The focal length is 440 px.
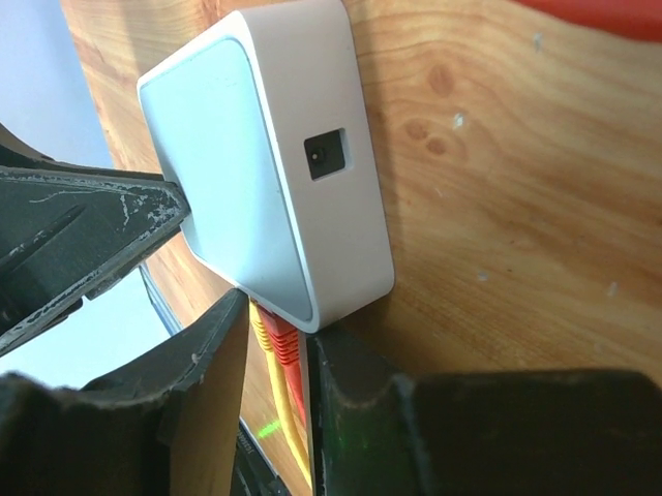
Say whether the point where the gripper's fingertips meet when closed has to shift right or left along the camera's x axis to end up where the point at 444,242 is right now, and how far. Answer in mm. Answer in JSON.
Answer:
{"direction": "right", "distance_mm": 41}

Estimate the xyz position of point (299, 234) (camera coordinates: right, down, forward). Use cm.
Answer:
(-0.7, -0.3, 9.2)

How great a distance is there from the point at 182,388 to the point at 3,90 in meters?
0.468

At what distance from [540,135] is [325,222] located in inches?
1.71

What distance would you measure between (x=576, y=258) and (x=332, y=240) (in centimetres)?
4.5

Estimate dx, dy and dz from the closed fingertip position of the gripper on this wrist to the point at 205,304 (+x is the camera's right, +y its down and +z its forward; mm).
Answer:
(-69, 22, 154)

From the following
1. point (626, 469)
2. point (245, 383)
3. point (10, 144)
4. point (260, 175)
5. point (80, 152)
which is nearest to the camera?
point (626, 469)

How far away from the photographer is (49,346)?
0.529 meters

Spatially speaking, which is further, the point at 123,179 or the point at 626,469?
the point at 123,179

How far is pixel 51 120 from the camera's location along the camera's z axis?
16.76 inches

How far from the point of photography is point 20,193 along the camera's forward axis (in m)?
0.142

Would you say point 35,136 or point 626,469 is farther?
point 35,136

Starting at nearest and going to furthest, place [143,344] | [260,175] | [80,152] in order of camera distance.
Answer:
[260,175], [80,152], [143,344]

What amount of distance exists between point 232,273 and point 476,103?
0.302ft

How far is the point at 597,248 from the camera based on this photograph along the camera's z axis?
0.211 feet

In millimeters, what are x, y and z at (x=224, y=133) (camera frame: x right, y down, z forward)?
(-25, -26, 101)

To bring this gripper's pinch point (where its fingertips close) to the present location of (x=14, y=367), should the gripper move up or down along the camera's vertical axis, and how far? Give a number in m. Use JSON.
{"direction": "down", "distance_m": 0.130}

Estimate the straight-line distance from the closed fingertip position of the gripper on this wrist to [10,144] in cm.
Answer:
14.0

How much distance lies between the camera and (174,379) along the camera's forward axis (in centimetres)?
7.2

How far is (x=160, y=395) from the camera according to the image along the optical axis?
58 mm

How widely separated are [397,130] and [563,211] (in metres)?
0.034

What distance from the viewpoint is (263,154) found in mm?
89

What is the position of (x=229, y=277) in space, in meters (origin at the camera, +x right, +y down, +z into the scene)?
(-0.034, 0.010, 0.144)

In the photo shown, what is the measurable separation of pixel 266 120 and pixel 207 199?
55 mm

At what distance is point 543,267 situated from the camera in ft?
0.238

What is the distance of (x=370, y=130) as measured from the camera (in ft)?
0.307

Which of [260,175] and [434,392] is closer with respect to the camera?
[434,392]
